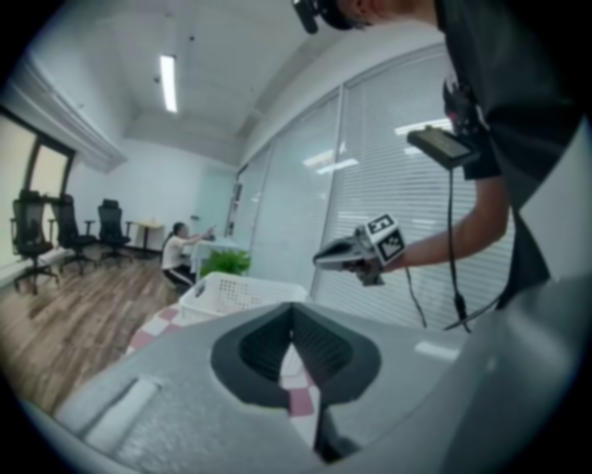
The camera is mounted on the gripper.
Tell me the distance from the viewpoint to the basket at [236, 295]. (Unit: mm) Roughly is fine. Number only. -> 498
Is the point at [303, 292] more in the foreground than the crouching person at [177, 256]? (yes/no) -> yes
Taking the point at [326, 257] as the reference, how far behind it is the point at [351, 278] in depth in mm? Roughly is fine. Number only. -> 333
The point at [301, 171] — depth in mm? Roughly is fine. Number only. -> 1080
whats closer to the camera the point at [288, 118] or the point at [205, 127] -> point at [288, 118]
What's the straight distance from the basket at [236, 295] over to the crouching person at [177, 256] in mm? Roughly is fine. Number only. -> 1831
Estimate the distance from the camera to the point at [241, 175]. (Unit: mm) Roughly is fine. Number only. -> 3292
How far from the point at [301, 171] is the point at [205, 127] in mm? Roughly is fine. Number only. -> 3583
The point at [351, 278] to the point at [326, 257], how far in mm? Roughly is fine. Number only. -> 422
